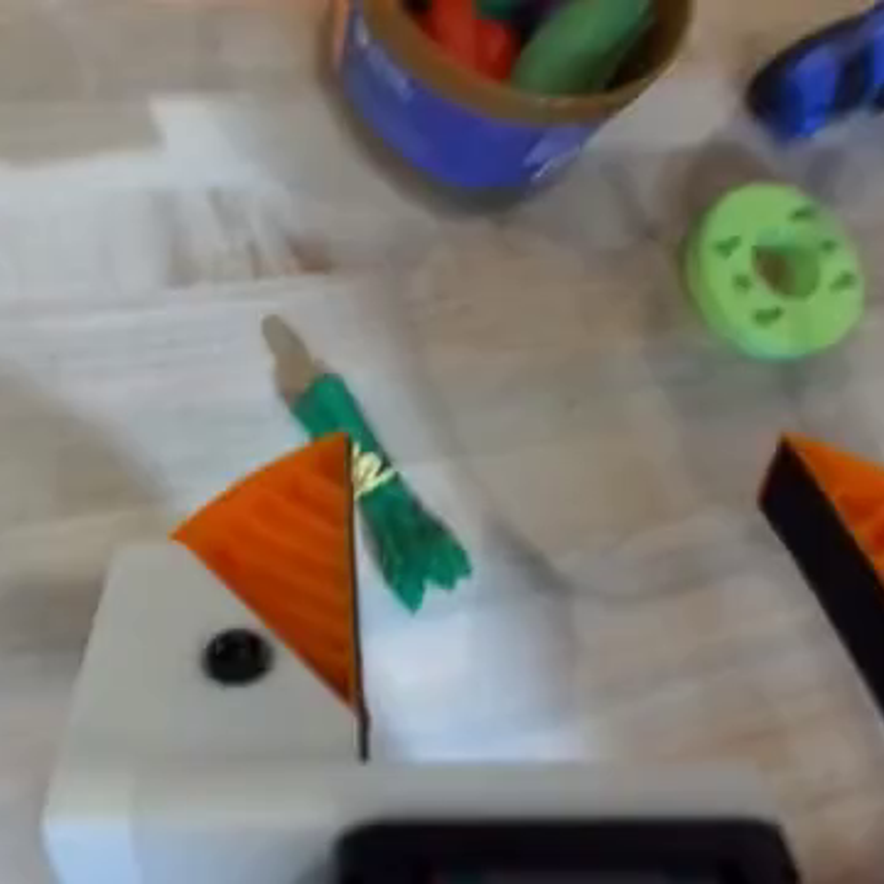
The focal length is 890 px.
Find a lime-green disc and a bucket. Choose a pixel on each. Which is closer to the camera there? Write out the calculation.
Lime-green disc: pixel (774, 278), depth ≈ 43.7 cm
Bucket: pixel (487, 136), depth ≈ 35.7 cm
Depths: 35.7 < 43.7
Closer to the camera: bucket
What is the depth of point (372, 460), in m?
0.357
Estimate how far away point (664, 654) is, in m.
0.388
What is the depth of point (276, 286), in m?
0.390
